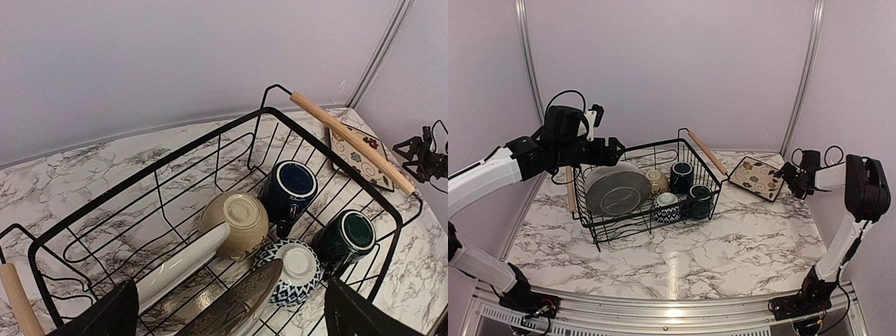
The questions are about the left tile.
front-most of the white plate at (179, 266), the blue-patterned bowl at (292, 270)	The white plate.
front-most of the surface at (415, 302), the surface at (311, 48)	The surface at (415, 302).
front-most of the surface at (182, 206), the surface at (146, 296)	The surface at (146, 296).
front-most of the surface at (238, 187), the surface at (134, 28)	The surface at (134, 28).
